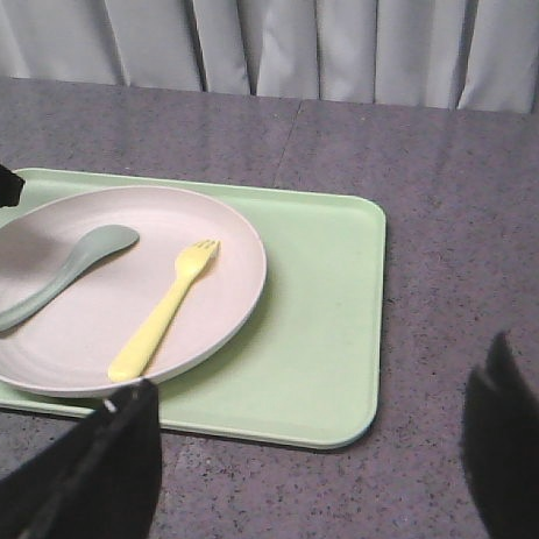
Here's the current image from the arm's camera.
After going 20 centimeters forward, am I still short of the plate at 58,354? Return JSON.

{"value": true}

After going 14 centimeters forward, am I still short of the fork at 128,366? Return JSON.

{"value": true}

In order to align with the fork at 128,366, should the arm translate left or right? Return JSON.

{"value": "left"}

